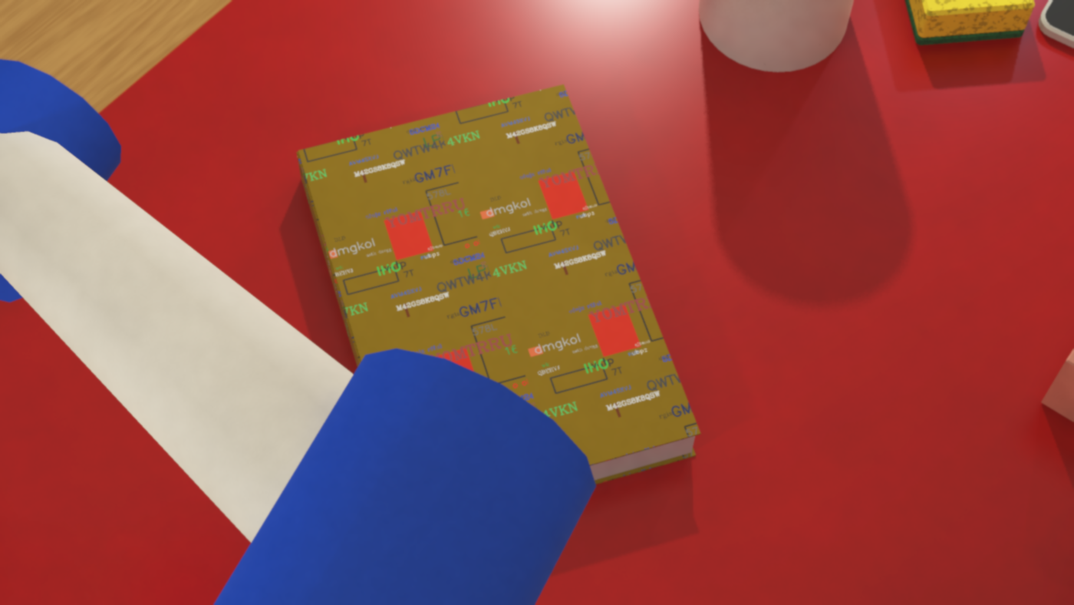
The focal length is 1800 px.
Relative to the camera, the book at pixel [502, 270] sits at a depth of 89.9 centimetres.
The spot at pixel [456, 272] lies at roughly 89.8 centimetres from the camera.
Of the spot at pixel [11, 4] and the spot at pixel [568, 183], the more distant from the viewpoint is the spot at pixel [11, 4].
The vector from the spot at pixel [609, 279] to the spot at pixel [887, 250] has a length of 15.3 centimetres.
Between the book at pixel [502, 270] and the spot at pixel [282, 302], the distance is 11.5 centimetres.
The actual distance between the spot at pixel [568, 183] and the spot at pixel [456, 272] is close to 7.7 centimetres.
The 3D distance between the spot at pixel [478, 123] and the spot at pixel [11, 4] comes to 127.4 centimetres.
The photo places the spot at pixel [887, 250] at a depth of 93.8 centimetres.
